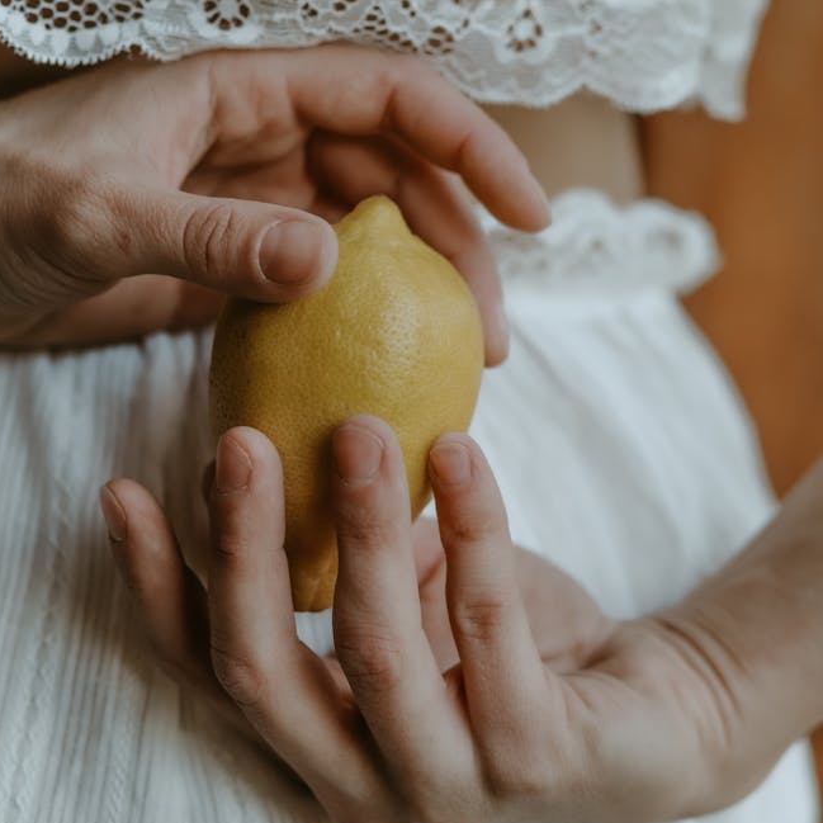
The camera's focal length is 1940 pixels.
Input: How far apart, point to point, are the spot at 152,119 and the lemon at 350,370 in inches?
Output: 3.7 in
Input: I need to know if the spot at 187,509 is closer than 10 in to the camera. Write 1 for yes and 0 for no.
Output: 0
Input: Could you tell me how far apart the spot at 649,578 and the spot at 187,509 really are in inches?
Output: 5.5 in
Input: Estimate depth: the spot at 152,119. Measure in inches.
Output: 19.3 in
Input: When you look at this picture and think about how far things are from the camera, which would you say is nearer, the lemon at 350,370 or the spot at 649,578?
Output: the lemon at 350,370
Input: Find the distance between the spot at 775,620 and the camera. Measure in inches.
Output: 20.2 in
